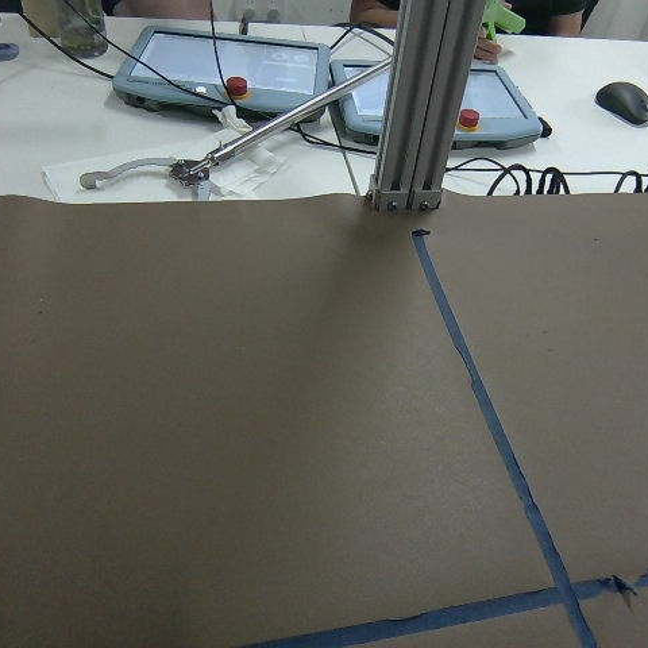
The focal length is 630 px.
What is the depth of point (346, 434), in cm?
43.2
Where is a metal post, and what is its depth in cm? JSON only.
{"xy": [436, 37], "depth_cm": 49.5}
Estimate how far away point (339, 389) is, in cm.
45.7
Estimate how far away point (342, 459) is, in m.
0.417
